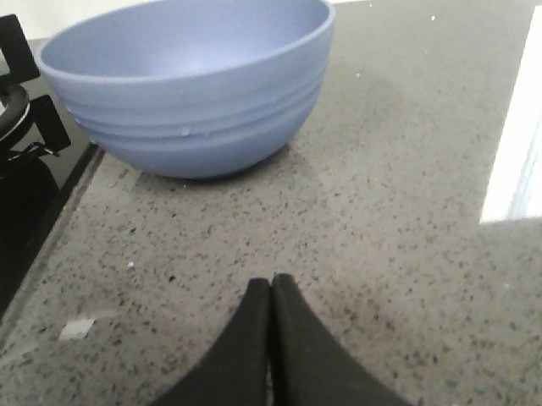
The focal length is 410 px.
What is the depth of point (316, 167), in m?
0.232
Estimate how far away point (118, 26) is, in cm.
26.1
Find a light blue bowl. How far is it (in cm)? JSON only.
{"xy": [190, 80], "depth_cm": 15.6}
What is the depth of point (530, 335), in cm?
13.9
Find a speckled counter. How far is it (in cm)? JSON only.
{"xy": [381, 220], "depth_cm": 19.1}
